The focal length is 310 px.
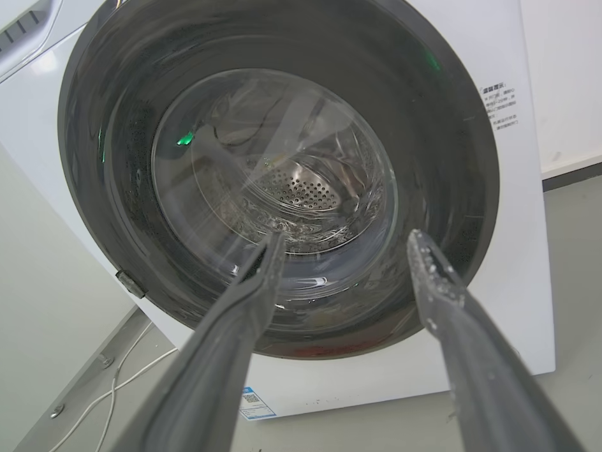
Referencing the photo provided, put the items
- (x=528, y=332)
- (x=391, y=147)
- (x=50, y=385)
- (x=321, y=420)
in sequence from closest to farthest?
(x=391, y=147) → (x=528, y=332) → (x=321, y=420) → (x=50, y=385)

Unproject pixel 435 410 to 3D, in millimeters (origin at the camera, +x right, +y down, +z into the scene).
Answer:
(251, 346, 561)

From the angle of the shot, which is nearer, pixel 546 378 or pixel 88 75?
pixel 88 75

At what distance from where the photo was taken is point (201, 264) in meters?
0.456

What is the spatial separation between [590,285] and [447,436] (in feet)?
1.422

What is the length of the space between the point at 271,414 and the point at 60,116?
2.137ft

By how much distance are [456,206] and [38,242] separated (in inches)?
48.40

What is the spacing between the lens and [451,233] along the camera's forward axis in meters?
0.321

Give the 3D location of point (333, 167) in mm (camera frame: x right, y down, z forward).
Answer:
(41, -74, 398)

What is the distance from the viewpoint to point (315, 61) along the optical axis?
0.932 ft

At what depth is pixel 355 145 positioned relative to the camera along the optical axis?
37.1 centimetres

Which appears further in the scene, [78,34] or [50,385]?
[50,385]

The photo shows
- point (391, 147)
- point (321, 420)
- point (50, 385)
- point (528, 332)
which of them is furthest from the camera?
point (50, 385)

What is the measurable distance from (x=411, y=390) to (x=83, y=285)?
3.676 feet

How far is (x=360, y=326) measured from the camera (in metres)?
0.425

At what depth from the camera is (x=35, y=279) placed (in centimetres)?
103.6

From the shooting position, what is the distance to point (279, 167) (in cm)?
41.4

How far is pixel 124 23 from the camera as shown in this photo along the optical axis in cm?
29.2

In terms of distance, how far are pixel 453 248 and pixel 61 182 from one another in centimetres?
47.9

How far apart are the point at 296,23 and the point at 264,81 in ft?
0.249

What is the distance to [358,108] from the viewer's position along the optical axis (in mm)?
300

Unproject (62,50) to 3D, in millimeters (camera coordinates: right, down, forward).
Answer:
(-255, -189, 360)
